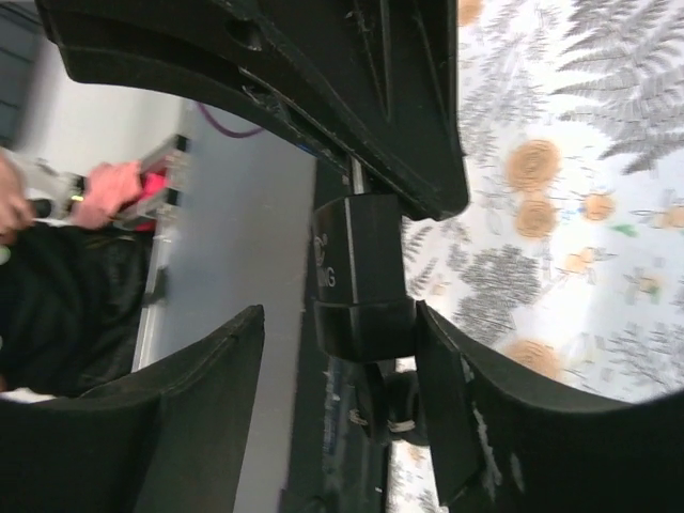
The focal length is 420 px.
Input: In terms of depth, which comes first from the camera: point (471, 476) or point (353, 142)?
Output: point (471, 476)
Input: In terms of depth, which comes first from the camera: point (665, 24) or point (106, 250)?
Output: point (665, 24)
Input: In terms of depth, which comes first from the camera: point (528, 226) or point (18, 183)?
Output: point (528, 226)
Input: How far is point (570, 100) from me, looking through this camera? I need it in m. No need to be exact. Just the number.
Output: 0.30
